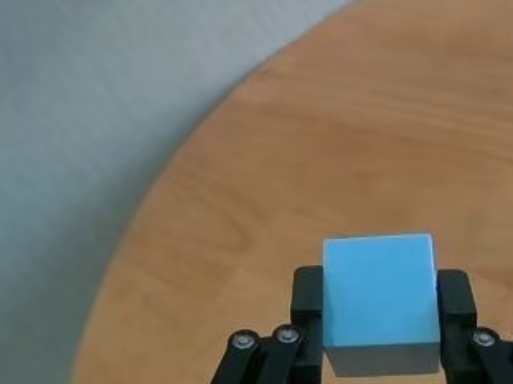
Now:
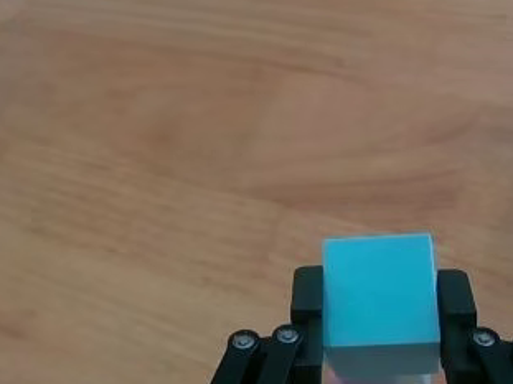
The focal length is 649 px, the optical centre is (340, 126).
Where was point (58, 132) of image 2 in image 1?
[313, 205]
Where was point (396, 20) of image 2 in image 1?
out of view
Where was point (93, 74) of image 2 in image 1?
[339, 156]
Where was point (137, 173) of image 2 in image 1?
hidden
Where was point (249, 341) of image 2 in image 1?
on the gripper
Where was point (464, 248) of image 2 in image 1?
out of view
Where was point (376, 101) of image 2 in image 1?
out of view
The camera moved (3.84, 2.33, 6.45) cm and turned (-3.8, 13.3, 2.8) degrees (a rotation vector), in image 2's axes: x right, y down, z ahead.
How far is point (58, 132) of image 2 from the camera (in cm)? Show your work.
Match in image 1: (313, 205)
Lens distortion: small
Corrected for the turn = (313, 205) rotated by (3.8, -13.3, -2.8) degrees = (161, 169)
Parallax in x = 161 - 58 = 103 px
Pixels from centre = 161 - 340 = -179 px
Depth = (focal length * move right - pixels from centre * move ahead) / parallax = (649 * 3.84 - (-179) * 6.45) / 103 = (2492.16 - (-1154.55)) / 103 = 3646.71 / 103 = 35.4 cm
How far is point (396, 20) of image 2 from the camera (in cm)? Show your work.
Match in image 1: out of view, so can't triangulate
Estimated depth ~ 34.8 cm
